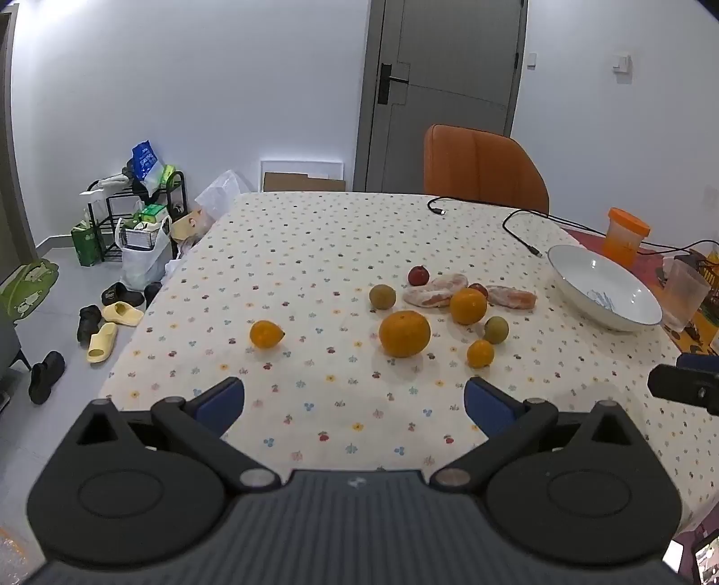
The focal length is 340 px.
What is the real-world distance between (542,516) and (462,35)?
1.996 metres

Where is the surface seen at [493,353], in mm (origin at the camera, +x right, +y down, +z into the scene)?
(121, 47, 279)

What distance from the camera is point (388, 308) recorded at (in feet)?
1.132

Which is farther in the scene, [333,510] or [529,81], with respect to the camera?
[529,81]

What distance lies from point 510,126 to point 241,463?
2065 mm

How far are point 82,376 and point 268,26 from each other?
1.849m

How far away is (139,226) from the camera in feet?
4.593

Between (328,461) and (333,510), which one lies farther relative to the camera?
(328,461)

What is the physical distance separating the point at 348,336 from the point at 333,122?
1.612 m

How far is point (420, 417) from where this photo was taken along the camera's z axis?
23.6 centimetres

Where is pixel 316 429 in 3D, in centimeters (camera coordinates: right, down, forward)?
(-2.8, 9.0, 22.1)

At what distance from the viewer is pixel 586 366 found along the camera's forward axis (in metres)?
0.289

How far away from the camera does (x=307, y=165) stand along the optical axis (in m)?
1.680

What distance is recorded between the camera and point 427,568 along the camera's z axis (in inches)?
1.46

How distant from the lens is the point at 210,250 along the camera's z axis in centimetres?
41.5

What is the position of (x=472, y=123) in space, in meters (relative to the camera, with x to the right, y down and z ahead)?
(0.643, -0.987, 1.607)

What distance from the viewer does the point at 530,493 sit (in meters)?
0.049

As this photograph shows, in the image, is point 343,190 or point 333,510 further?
point 343,190

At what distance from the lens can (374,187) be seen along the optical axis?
1.797 m

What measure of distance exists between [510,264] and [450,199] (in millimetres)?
279

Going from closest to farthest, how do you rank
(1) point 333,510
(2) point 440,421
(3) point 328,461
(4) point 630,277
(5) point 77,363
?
(1) point 333,510 < (3) point 328,461 < (2) point 440,421 < (4) point 630,277 < (5) point 77,363

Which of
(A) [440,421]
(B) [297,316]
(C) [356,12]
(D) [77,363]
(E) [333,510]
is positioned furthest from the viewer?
(C) [356,12]

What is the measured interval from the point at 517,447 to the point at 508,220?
0.652 metres
